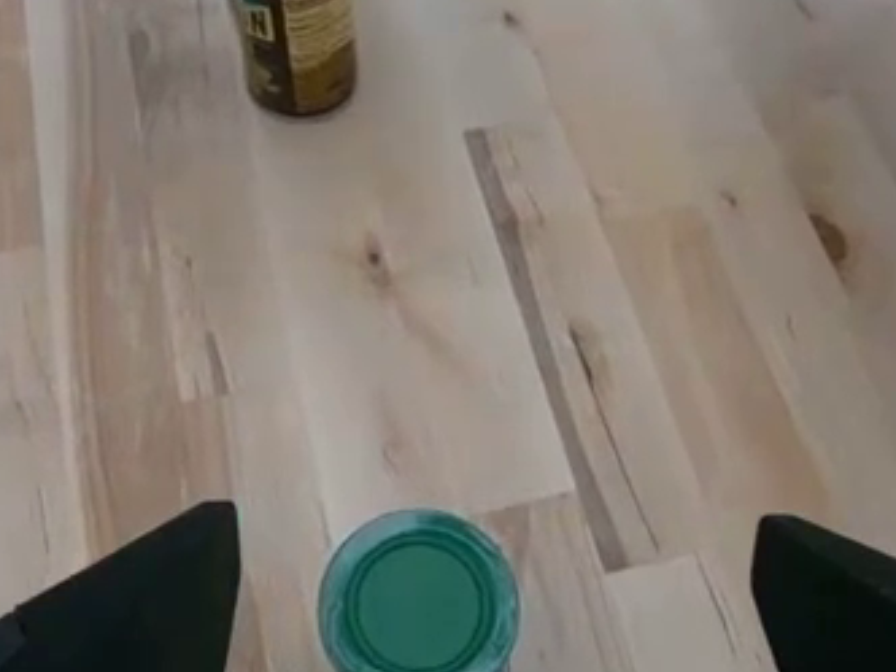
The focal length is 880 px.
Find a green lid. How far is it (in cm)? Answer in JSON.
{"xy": [419, 592], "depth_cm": 19.6}
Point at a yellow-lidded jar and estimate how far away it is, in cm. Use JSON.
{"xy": [303, 22], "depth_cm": 32.7}
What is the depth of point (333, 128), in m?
0.379
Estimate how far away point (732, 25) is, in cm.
40.9
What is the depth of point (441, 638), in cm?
19.2
